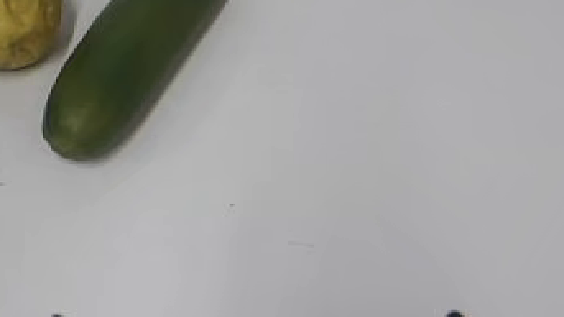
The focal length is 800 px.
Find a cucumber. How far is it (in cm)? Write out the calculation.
Pixel: (132, 50)
Opposite edges: (99, 16), (175, 69)
Apparent size = √((175 - 99)² + (69 - 16)²) = 93 px
Real size ≈ 4.7 cm
Distance from the camera = focal length × real size / apparent size = 800 × 4.7 / 93 = 40.4 cm
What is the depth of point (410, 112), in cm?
44.7
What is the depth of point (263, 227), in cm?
39.9
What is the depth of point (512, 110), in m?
0.45
